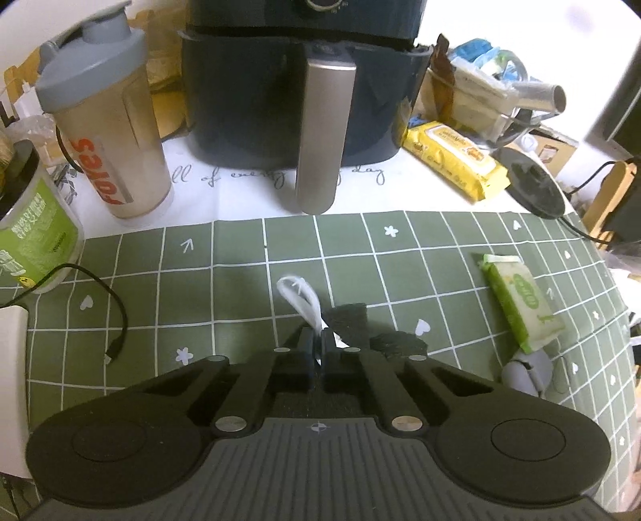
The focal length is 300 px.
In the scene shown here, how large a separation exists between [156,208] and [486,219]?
0.37 m

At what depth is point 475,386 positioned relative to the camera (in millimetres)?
72

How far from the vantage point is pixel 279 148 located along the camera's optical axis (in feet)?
0.90

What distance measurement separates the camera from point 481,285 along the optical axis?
0.27m

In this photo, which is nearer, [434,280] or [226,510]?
[226,510]

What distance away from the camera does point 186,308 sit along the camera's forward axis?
221 mm

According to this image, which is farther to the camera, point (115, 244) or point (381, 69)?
point (115, 244)

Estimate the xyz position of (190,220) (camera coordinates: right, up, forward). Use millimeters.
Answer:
(-121, 45, 264)

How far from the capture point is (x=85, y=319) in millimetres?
198

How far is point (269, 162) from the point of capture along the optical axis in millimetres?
290

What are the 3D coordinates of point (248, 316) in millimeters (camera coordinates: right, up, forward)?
(-53, -38, 225)

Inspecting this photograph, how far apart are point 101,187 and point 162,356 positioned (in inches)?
5.93

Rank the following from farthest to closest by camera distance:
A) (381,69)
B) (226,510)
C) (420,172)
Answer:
(420,172), (381,69), (226,510)

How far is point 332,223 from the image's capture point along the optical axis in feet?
0.93

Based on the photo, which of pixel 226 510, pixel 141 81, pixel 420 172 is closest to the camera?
pixel 226 510

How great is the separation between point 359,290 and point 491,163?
0.26m

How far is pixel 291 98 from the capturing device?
222mm

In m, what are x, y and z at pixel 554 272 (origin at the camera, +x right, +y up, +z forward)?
(0.307, -0.006, 0.295)

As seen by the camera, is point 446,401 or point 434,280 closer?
point 446,401

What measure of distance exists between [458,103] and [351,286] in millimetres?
300

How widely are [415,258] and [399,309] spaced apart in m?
0.06

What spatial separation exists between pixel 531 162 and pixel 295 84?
0.42 meters

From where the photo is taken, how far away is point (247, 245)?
0.844ft
